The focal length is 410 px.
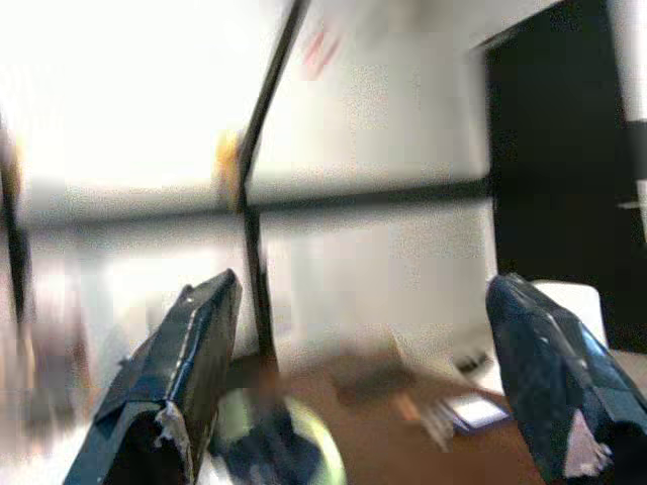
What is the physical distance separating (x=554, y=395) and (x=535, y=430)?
0.012m

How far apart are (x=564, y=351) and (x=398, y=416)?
68.7cm

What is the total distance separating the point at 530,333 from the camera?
0.271 ft

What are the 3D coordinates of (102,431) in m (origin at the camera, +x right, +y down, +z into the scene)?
(-0.035, 0.031, 0.064)

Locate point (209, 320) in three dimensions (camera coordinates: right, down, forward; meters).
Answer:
(-0.023, 0.017, 0.083)

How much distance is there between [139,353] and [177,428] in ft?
0.054

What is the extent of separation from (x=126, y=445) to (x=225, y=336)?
3.2 centimetres

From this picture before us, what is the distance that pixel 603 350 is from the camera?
75 mm

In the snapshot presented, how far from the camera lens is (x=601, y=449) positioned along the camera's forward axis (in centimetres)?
6.5

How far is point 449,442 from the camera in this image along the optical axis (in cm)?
59.1

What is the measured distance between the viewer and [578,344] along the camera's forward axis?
2.94 inches

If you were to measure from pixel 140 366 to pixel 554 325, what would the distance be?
0.078 m

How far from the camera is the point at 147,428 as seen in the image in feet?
0.212

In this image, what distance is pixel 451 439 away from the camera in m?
0.598

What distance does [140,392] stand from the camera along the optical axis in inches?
2.63

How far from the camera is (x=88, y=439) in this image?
0.209 feet

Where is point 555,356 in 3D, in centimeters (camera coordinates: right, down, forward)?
(4.3, 2.2, 7.5)
